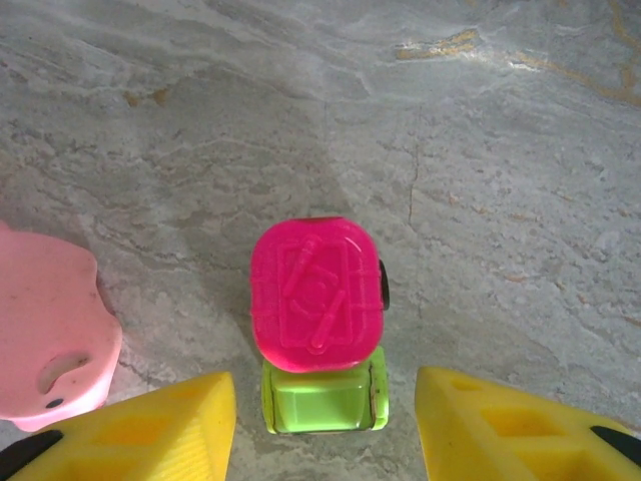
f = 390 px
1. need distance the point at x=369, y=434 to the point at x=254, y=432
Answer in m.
It comes to 0.030 metres.
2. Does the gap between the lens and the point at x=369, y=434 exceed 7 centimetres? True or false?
true
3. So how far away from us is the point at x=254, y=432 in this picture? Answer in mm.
104 millimetres.
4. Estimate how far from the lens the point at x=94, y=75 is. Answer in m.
Somewhere near 0.106 metres.
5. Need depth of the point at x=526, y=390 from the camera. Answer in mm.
Looks like 104 millimetres.
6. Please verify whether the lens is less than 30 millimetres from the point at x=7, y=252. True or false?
false
